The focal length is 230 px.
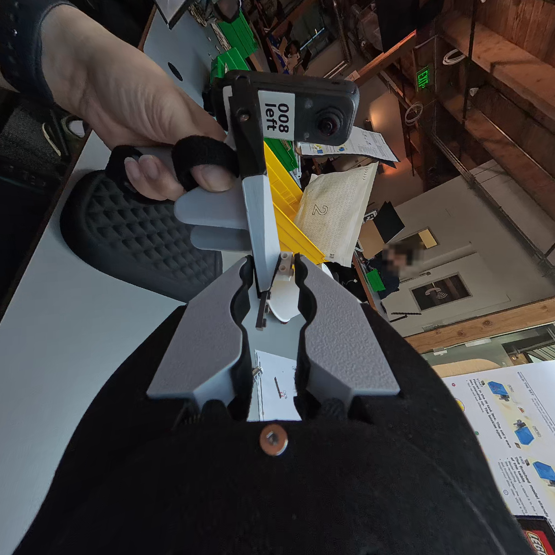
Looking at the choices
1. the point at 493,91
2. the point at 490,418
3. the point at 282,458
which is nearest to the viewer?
the point at 282,458

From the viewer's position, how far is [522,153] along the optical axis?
3732mm

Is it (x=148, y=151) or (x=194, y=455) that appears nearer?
(x=194, y=455)

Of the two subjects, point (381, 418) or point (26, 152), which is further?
point (26, 152)

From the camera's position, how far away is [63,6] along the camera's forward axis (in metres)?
0.142

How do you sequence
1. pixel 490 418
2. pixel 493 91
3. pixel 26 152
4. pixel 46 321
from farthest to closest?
pixel 493 91, pixel 26 152, pixel 490 418, pixel 46 321

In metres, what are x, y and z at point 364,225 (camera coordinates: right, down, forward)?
(0.863, -0.516, 2.305)

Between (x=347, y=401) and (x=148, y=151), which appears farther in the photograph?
(x=148, y=151)

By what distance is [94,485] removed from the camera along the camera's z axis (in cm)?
4.7

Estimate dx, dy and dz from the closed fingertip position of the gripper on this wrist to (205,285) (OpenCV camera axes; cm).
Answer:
(-9.1, 2.3, 14.7)

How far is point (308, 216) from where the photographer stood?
611mm

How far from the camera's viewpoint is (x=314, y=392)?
3.03 inches

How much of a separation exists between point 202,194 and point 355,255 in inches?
82.46

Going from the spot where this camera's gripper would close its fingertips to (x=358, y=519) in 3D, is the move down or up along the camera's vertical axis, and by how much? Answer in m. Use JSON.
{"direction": "down", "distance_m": 0.055}

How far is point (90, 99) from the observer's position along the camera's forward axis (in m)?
0.155

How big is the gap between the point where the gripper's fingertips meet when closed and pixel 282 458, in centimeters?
11.7

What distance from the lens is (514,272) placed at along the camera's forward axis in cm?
373.8

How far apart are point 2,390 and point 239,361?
17.4 cm

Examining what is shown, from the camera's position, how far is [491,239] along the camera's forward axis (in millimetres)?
4070

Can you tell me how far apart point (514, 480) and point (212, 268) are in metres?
0.633

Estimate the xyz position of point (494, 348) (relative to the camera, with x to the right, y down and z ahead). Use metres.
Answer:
(3.059, 0.998, 3.287)

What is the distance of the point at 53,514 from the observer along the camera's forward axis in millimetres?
43

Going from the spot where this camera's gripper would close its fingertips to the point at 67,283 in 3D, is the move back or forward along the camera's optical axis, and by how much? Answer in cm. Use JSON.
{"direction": "forward", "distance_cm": 3.7}

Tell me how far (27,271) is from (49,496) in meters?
0.194

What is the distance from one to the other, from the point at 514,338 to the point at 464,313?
2.318 feet

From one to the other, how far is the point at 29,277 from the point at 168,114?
0.156 meters

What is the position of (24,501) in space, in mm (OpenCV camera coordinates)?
(-143, 127, 131)
